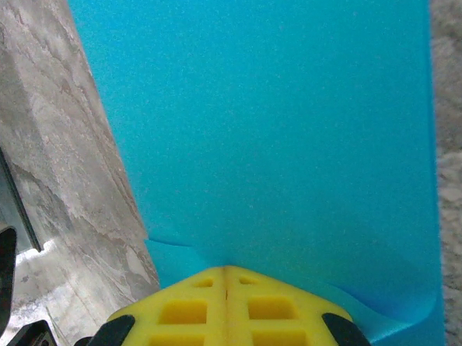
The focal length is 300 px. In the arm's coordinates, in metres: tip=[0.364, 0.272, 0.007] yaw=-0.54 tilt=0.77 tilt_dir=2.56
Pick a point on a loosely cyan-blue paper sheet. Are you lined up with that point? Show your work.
Loosely cyan-blue paper sheet: at (267, 101)
Going straight down, the gripper lands at: (232, 278)
Gap right in the picture ≈ 0.012 m
Gap up in the picture ≈ 0.056 m
Picture right, in the arm's axes = (cos(yaw), sin(yaw)) = (cos(-0.54), sin(-0.54)) = (0.858, -0.514)
Picture up, in the arm's axes = (-sin(yaw), cos(yaw)) = (0.514, 0.858)
Move = gap right × picture right + gap up × picture up = 0.012 × (0.858, -0.514) + 0.056 × (0.514, 0.858) = (0.039, 0.042) m
Target = tip + move = (0.364, 0.272) + (0.039, 0.042) = (0.403, 0.314) m
Length of the move = √(0.039² + 0.042²) = 0.057 m
Lined up (within 0.02 m)? 0.057 ≥ 0.02, so no
